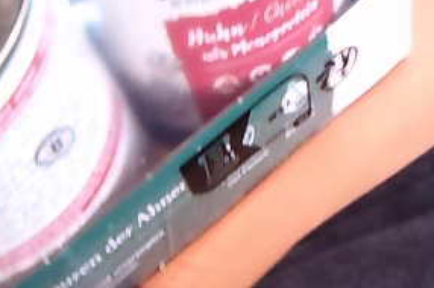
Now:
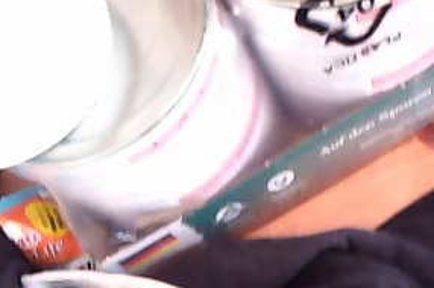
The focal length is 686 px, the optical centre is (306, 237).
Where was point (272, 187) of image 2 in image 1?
out of view
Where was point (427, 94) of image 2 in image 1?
[96, 262]
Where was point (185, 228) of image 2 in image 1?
out of view
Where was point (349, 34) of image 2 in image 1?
out of view
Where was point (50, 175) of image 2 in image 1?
out of view
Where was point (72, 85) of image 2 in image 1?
out of view
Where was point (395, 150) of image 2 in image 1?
out of view
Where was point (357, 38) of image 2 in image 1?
out of view
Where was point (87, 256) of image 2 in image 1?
out of view
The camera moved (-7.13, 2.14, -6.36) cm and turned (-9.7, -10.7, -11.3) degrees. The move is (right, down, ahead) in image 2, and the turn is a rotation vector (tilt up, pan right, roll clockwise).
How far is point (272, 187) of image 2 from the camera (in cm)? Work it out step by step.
Match in image 1: out of view, so can't triangulate
Depth by eye ≈ 29.3 cm
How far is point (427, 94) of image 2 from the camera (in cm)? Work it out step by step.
Match in image 1: (96, 262)
Lens distortion: small
Corrected for the turn = (96, 262) rotated by (9.7, 10.7, 11.3) degrees = (238, 119)
Shift in x = 238 − 427 = -189 px
Pixels from centre = 238 − 306 = -68 px
Depth = (focal length × move right − pixels from centre × move ahead) / shift = (686 × (-7.13) − (-68) × (-6.36)) / (-189) = (-4891.18 − 432.48) / (-189) = -5323.66 / (-189) = 28.2 cm
